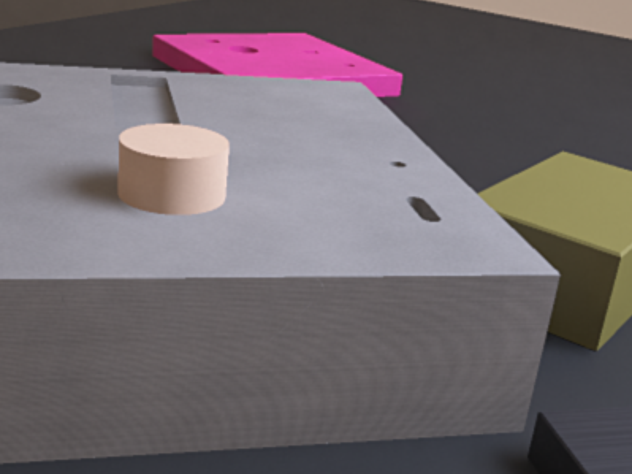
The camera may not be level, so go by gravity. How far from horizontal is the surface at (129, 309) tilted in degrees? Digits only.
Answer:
90
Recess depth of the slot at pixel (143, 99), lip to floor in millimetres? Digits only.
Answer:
4
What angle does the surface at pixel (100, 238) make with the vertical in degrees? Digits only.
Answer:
90
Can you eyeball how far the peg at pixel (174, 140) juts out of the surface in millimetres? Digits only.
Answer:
14
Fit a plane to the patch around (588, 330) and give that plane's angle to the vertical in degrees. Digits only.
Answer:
0
